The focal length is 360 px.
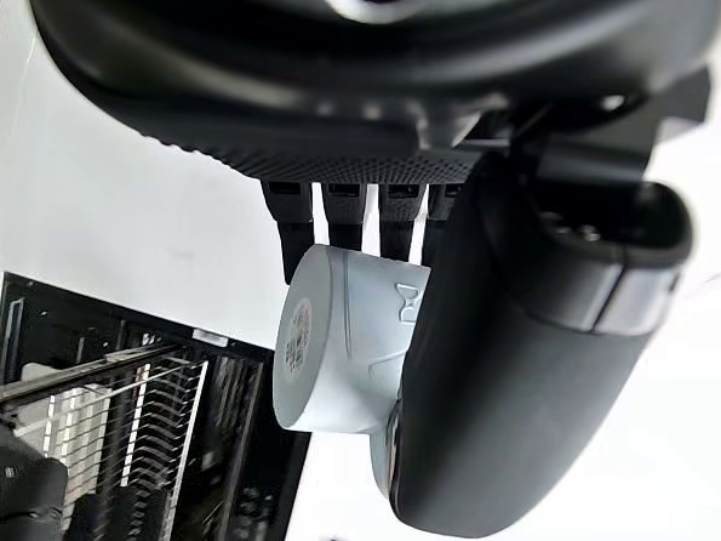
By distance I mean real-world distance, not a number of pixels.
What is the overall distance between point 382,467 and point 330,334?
1.50 inches

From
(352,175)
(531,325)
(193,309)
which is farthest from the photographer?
(193,309)

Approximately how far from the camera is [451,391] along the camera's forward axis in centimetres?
5.3

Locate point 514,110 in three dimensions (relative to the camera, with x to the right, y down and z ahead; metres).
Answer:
(0.021, -0.021, 0.049)

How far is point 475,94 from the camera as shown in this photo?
0.046 m

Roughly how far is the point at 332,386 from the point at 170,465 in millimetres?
692

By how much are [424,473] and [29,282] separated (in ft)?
2.767

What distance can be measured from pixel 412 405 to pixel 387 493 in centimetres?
3.7

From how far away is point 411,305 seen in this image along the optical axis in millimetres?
107

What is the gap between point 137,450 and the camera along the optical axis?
633mm

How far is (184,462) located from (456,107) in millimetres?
742

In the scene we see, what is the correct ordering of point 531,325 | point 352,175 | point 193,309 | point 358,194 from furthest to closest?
point 193,309 > point 358,194 > point 352,175 > point 531,325

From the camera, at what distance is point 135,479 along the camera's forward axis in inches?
25.20

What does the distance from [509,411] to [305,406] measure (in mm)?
64

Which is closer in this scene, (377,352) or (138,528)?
(377,352)

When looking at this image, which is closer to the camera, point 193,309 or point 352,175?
point 352,175

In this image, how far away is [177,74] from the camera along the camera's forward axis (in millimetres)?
49

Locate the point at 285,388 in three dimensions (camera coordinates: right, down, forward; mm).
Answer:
(-25, 40, 120)

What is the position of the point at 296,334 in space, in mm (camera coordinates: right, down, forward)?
(-22, 22, 124)

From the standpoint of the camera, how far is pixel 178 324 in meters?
0.616

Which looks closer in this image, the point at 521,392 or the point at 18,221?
the point at 521,392

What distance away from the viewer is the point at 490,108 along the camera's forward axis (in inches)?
1.90

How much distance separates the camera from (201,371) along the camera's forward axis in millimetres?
601
